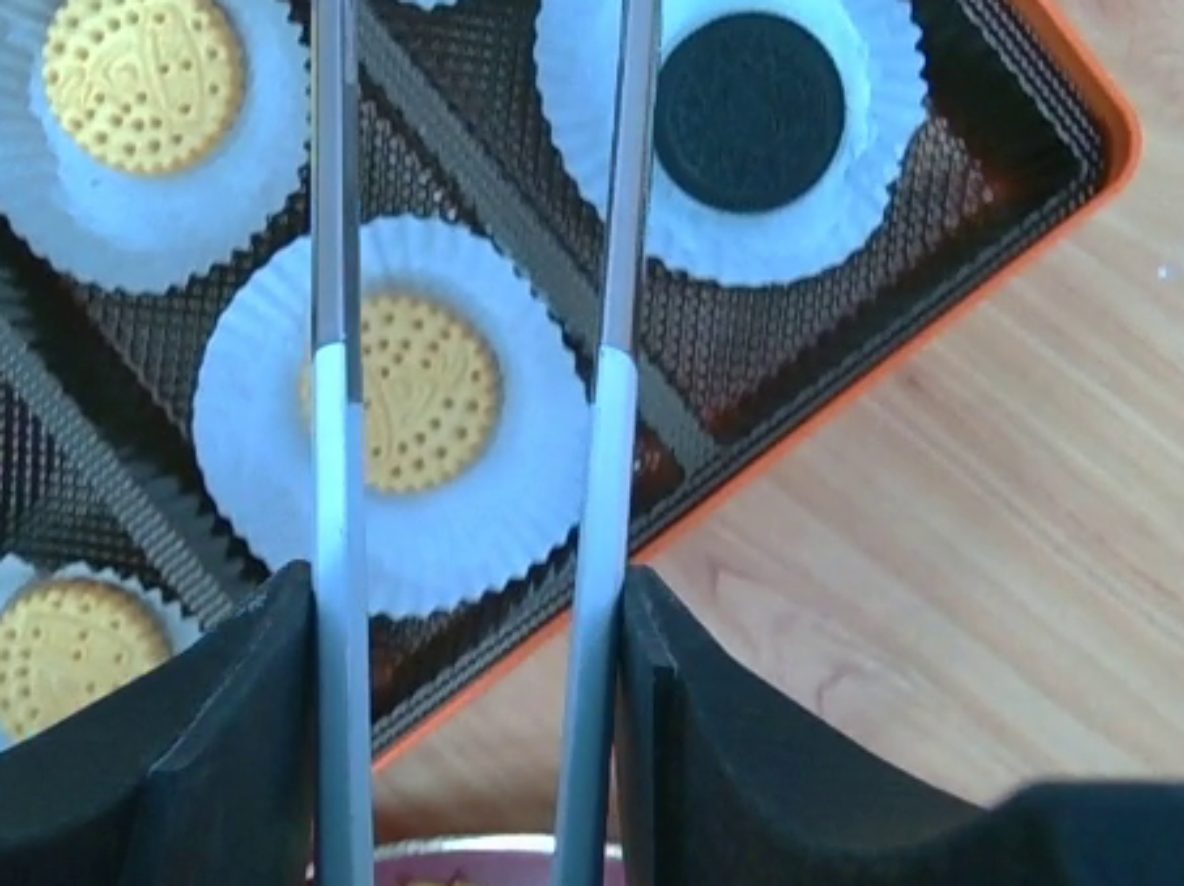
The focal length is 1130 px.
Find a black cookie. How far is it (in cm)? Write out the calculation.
Pixel: (746, 116)
Edge pixels: (750, 14), (750, 213)
Span in the image = 213 - 14 = 199 px
True span ≈ 4.5 cm
Depth = focal length · true span / span in the image = 1130 · 4.5 / 199 = 25.6 cm
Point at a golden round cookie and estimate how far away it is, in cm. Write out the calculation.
Pixel: (139, 45)
Edge pixels: (43, 71), (244, 71)
Span in the image = 244 - 43 = 201 px
True span ≈ 4.9 cm
Depth = focal length · true span / span in the image = 1130 · 4.9 / 201 = 27.5 cm
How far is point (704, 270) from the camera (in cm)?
26.8
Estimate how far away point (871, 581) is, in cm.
28.2
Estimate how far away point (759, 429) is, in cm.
23.8
